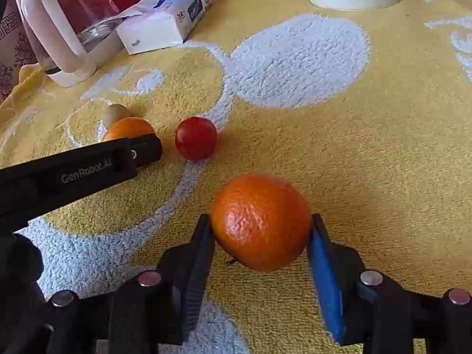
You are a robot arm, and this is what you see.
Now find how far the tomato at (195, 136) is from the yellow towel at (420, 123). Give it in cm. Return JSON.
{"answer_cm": 14.6}
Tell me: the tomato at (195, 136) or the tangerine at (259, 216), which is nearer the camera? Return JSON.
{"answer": "tangerine"}
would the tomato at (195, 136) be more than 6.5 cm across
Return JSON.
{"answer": false}
